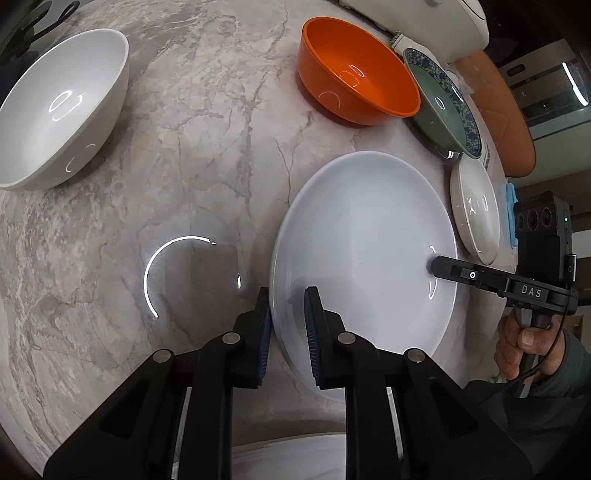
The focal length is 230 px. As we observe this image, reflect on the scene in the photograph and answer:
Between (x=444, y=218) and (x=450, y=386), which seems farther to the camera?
(x=444, y=218)

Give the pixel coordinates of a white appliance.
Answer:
(424, 22)

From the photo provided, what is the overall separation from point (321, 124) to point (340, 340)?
15.1 cm

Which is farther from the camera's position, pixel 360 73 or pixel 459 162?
pixel 459 162

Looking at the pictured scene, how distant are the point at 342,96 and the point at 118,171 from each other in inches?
5.82

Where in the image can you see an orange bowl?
(354,85)

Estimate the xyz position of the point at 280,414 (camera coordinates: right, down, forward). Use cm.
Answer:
(-0.5, 12.4, 12.3)

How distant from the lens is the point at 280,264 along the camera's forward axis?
12.2 cm

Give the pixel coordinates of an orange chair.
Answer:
(502,110)

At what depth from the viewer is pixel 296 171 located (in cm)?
14.7

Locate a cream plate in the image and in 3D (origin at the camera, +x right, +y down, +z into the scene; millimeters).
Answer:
(474, 210), at (270, -38, 249)

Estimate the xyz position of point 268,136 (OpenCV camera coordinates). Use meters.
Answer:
(-0.014, -0.068, 0.143)

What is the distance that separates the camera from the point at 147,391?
0.157 ft

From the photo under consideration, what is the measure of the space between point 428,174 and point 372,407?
0.23 meters

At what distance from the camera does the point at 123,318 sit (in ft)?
0.32

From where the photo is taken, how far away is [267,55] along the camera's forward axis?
153 mm

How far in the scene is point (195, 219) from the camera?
121mm

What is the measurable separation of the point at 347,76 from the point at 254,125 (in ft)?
0.37

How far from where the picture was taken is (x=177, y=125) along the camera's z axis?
0.398 feet

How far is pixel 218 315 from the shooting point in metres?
0.12

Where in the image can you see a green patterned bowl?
(441, 103)

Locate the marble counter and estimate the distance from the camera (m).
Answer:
(192, 166), 0.123 m

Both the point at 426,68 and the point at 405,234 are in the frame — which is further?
the point at 426,68
